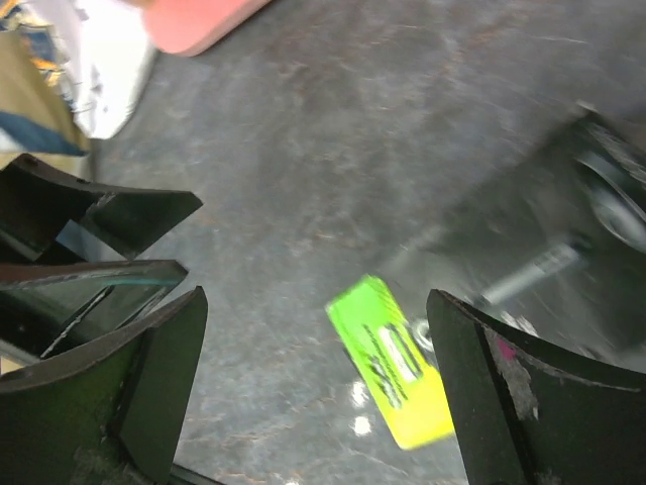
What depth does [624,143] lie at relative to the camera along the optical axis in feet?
0.52

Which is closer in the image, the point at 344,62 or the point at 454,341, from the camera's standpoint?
the point at 454,341

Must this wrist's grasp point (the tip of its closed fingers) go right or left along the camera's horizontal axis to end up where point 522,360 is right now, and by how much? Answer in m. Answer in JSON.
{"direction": "right", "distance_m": 0.044}

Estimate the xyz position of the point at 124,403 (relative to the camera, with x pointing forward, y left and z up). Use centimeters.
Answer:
(8.7, 4.4, -3.6)

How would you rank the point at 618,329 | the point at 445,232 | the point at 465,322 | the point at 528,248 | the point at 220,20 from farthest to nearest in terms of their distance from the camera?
the point at 220,20
the point at 445,232
the point at 528,248
the point at 618,329
the point at 465,322

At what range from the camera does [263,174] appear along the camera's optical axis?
375mm

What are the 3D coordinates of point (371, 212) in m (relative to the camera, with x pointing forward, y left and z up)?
(0.299, -0.038, 0.023)

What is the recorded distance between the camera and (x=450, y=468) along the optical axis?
0.27 meters

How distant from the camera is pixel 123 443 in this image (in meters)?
0.09

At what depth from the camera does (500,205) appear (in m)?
0.19

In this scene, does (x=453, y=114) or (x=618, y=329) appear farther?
(x=453, y=114)

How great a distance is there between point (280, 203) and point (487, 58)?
7.93 inches

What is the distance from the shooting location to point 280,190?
0.36 m

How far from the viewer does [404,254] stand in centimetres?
22.5

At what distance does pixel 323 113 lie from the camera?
1.066ft

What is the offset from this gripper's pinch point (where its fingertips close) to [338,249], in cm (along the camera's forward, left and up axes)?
(17.2, -1.6, 1.6)

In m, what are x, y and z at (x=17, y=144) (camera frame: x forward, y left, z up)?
(0.563, 0.438, 0.142)

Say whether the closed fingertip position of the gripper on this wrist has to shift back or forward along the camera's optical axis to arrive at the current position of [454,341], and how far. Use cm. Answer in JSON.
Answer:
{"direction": "back", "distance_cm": 3.0}

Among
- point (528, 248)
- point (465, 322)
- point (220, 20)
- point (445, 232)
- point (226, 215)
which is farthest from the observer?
point (226, 215)

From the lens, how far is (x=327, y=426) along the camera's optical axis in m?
0.34

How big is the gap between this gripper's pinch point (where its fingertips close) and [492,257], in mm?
97

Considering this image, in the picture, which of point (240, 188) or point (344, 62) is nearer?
point (344, 62)

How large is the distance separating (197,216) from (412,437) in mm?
329

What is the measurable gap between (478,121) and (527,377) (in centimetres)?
20.3

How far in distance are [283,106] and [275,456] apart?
33.3 cm

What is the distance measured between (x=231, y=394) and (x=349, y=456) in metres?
0.16

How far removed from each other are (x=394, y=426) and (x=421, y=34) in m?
0.25
